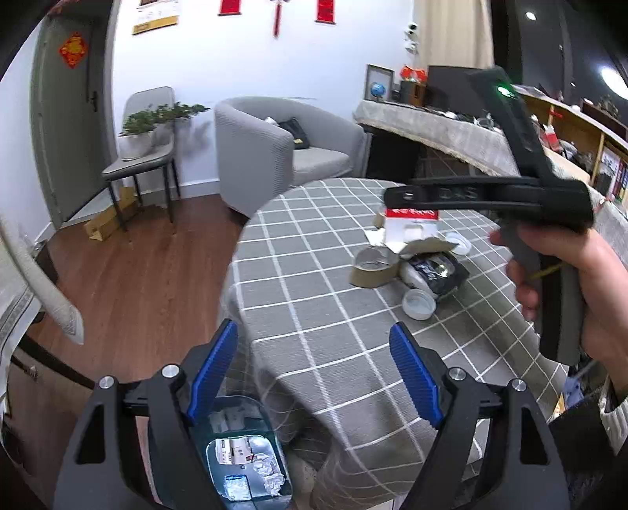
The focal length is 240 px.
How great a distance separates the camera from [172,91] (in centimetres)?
101.7

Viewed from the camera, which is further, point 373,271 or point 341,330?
point 373,271

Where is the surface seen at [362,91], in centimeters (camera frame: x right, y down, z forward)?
(37.4, -124.6, 143.6)

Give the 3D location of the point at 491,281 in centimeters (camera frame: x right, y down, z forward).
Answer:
(22.8, 2.7, 24.3)

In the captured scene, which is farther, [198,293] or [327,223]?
[198,293]

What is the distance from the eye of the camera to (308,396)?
0.453ft

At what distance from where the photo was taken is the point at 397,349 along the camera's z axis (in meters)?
0.11

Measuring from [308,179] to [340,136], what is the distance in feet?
1.43

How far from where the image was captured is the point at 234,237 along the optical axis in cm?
118.3

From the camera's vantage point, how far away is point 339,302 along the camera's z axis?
20.6cm

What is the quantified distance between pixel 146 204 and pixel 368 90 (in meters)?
1.81

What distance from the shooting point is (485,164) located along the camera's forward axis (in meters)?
0.75

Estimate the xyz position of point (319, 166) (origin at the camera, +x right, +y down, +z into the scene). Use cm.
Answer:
(3.5, -43.8, 106.7)

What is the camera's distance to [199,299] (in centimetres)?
84.5

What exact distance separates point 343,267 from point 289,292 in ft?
0.21

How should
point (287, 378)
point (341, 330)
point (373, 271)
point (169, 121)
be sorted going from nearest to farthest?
point (287, 378) → point (341, 330) → point (373, 271) → point (169, 121)

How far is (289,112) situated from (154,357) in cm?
144.4

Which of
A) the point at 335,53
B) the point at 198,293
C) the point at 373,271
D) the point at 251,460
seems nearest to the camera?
the point at 373,271

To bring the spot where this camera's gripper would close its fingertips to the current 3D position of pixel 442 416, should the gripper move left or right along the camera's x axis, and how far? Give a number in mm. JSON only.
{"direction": "right", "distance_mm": 42}

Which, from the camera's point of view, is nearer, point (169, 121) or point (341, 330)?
point (341, 330)

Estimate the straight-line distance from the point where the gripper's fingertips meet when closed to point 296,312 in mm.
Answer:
65

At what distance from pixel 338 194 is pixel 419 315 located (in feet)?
0.84

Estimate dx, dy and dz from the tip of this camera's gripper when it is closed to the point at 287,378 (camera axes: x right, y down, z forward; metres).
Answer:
(-0.017, 0.045, 0.018)

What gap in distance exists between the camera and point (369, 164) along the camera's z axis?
1.55 m

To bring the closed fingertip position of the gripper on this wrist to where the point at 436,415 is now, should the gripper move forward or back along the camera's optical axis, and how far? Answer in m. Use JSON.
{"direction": "back", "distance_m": 0.071}

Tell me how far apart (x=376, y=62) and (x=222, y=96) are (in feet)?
3.73

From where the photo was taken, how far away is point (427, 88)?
1.32 meters
